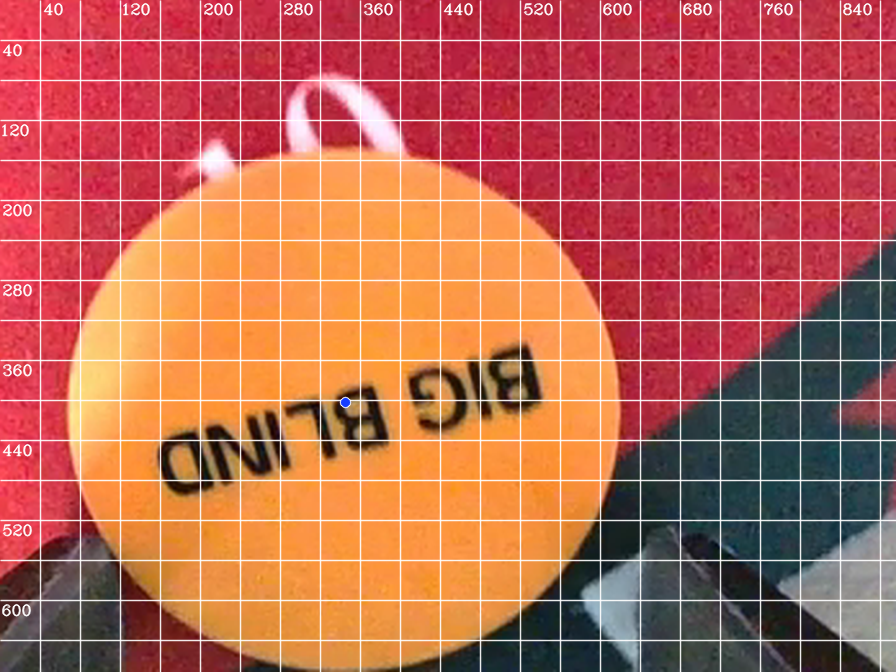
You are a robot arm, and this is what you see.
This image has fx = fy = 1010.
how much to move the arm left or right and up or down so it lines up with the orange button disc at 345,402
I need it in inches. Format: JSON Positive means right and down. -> {"right_in": -0.1, "down_in": -0.8}
